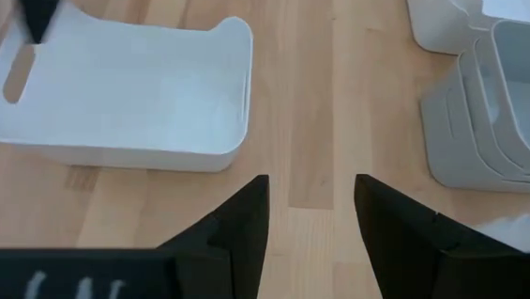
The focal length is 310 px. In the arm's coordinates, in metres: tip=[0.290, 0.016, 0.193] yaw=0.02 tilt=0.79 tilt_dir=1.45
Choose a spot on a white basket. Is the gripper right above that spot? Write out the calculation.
White basket: at (134, 102)
Going straight down, the gripper lands at: (261, 239)
Offset right in the image ≈ -0.138 m
Offset up in the image ≈ 0.132 m
Image right, in the arm's axes = (cos(yaw), sin(yaw)) = (cos(0.02), sin(0.02)) = (1.000, 0.020)
Image up, in the arm's axes = (-sin(yaw), cos(yaw)) = (-0.020, 1.000)
Move = offset right × image right + offset up × image up = -0.138 × (1.000, 0.020) + 0.132 × (-0.020, 1.000) = (-0.141, 0.129) m
Goal = tip + move = (0.290, 0.016) + (-0.141, 0.129) = (0.149, 0.145) m
Distance to move = √((-0.141)² + 0.129²) = 0.191 m
Lined up (within 0.02 m)? 0.191 ≥ 0.02, so no
